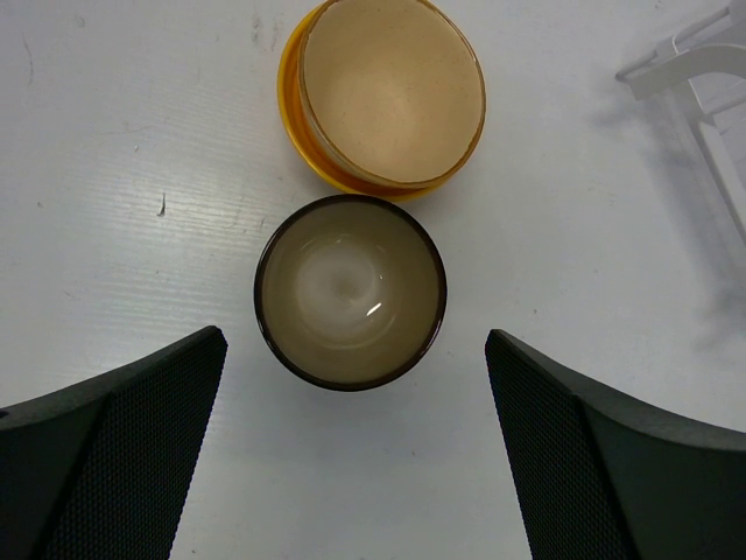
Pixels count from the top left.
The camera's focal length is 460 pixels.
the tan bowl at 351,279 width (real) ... 4.4 in
